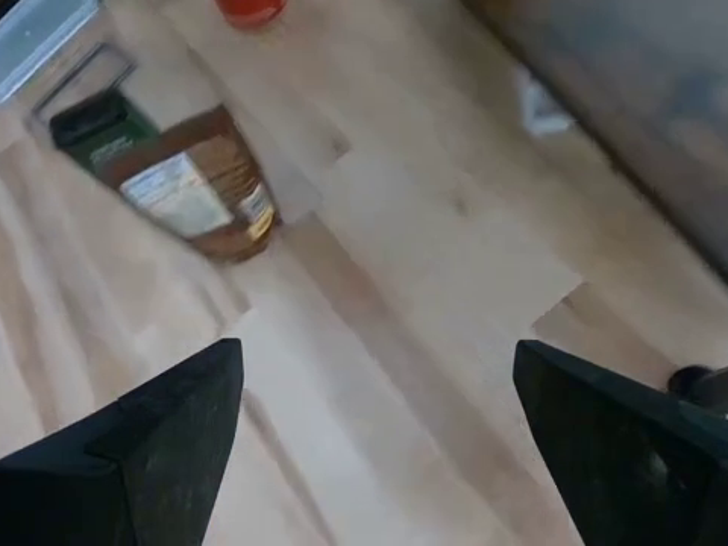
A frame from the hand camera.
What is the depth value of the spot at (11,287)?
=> 39.2 centimetres.
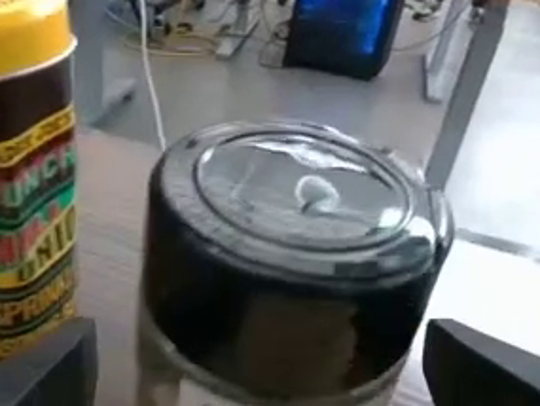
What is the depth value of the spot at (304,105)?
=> 269.6 centimetres.
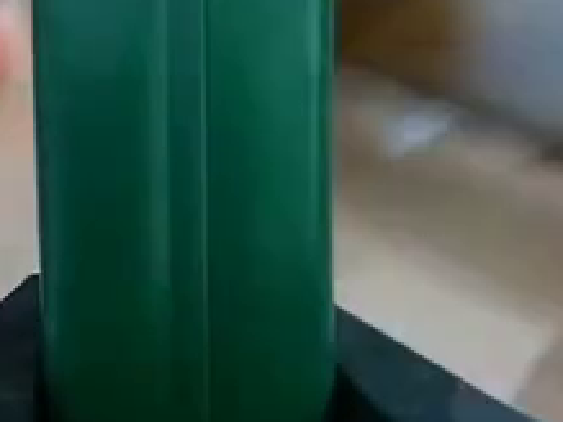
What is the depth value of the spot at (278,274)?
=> 7.6 centimetres.
